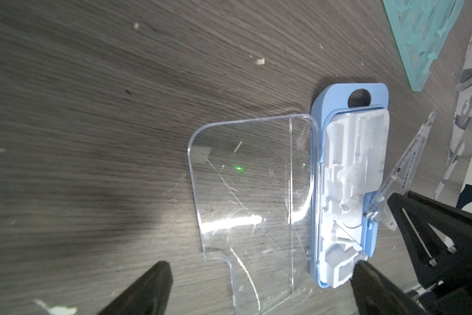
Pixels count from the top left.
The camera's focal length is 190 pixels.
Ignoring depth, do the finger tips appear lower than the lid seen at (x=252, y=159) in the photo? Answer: Yes.
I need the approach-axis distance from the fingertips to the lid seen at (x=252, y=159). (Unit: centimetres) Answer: It's 6.7 cm.
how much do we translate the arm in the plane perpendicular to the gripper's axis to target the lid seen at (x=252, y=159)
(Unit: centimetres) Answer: I'd say 0.3 cm left and 2.7 cm up.
